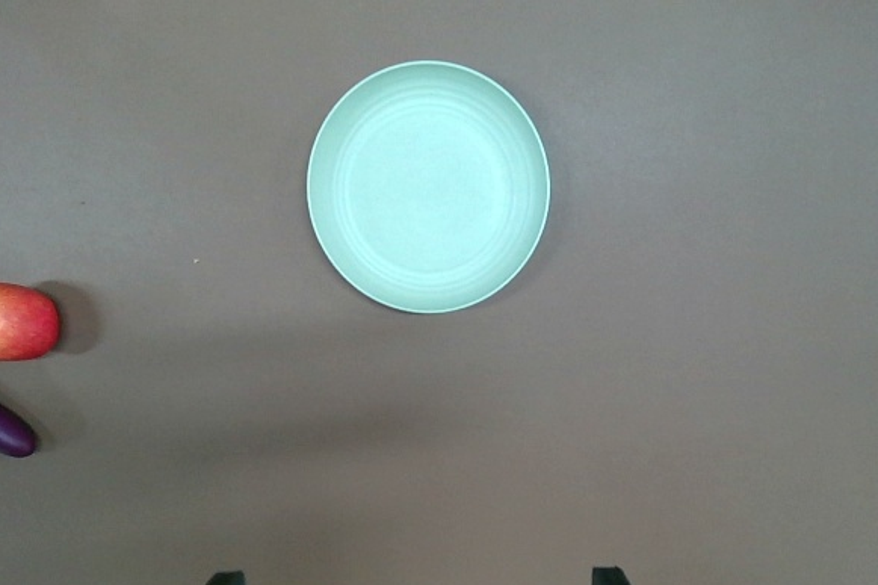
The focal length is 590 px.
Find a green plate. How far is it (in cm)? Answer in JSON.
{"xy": [429, 167], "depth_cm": 55.4}
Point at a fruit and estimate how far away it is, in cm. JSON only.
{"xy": [12, 318], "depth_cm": 53.0}
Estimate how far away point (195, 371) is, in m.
0.607
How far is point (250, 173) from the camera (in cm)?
56.1
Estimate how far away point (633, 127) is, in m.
0.548
